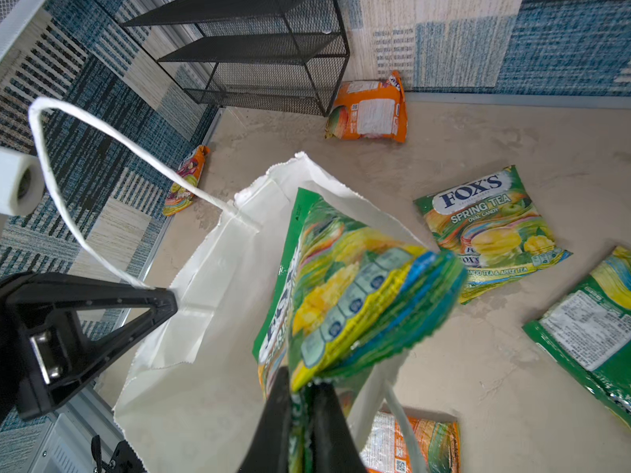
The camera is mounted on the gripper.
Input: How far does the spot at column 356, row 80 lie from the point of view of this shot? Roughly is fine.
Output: 55 cm
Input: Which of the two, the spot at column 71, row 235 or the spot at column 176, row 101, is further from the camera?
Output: The spot at column 176, row 101
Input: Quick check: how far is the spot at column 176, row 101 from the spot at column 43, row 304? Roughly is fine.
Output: 64 cm
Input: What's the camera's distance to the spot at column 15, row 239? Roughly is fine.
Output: 44 cm
